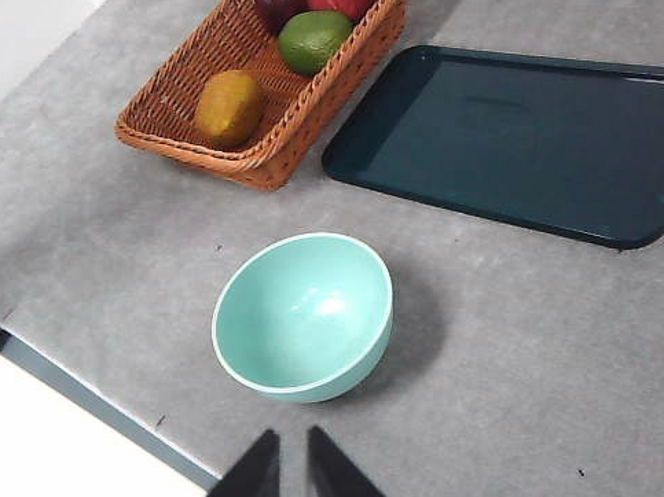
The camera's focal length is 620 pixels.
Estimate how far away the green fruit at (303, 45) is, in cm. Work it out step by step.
Physical size: about 6.3 cm
Opposite edges: (286, 65), (334, 11)
Size in the image = sqrt((334 - 286)^2 + (65 - 11)^2) = 72 px
Depth = focal length * physical size / size in the image = 620 * 6.3 / 72 = 54.2 cm
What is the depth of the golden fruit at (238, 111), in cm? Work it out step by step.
Physical size: about 5.9 cm
Opposite edges: (197, 103), (261, 116)
Size in the image = sqrt((261 - 197)^2 + (116 - 103)^2) = 65 px
Depth = focal length * physical size / size in the image = 620 * 5.9 / 65 = 56.3 cm
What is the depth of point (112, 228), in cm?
59.0
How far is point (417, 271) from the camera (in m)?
0.443
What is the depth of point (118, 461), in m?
0.440
